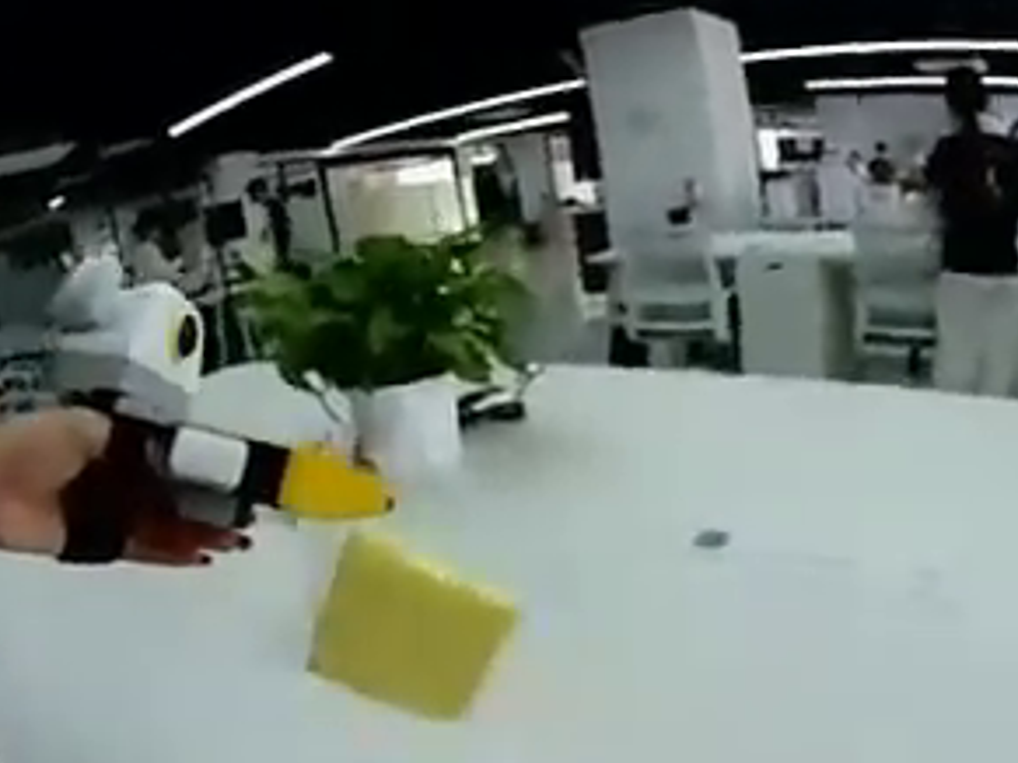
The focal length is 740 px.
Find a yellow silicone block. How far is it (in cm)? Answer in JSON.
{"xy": [414, 635], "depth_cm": 31.8}
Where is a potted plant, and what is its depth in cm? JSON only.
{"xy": [400, 320], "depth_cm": 89.5}
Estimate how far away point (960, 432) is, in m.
0.85
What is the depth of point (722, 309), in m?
3.28
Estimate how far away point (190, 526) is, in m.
0.34
